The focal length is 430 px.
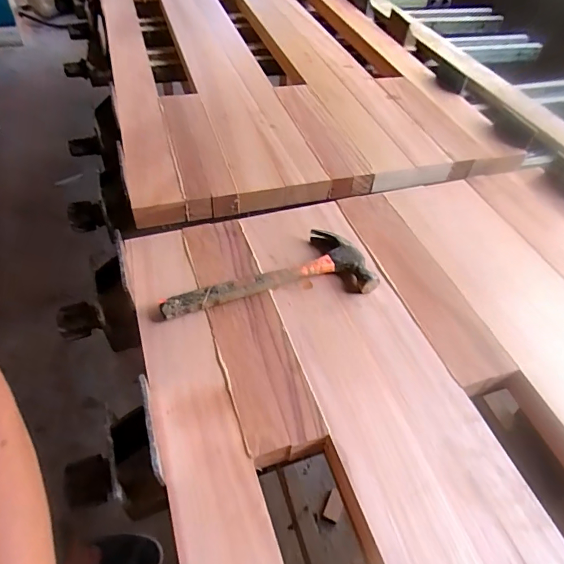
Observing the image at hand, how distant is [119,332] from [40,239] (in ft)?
5.553

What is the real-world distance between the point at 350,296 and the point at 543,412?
0.899 ft

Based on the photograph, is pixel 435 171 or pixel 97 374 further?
pixel 97 374

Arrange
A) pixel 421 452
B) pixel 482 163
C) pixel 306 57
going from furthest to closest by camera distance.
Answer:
pixel 306 57 → pixel 482 163 → pixel 421 452

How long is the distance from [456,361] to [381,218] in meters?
0.282

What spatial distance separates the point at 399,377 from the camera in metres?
0.530

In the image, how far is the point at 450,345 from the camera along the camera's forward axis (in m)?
0.569

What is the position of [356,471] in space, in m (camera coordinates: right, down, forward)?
(0.080, 0.203, 0.457)

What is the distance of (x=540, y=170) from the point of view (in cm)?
85.4

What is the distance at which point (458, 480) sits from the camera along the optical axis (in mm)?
453

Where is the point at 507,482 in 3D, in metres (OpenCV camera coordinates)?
(0.237, 0.210, 0.448)

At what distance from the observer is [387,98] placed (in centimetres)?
102.7

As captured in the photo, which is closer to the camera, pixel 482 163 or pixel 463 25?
pixel 482 163

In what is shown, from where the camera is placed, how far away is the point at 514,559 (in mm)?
407

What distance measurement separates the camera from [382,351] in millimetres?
556

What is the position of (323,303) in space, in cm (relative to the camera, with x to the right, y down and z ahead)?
(5.9, 3.1, 60.3)

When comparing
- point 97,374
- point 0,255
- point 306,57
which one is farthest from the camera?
point 0,255

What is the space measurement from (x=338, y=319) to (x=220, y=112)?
0.710 m

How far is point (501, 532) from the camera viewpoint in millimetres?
422

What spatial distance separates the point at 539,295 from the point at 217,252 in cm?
46.9

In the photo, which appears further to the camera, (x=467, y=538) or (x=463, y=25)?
(x=463, y=25)

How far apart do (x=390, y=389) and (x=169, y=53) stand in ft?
4.393

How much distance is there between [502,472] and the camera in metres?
0.454
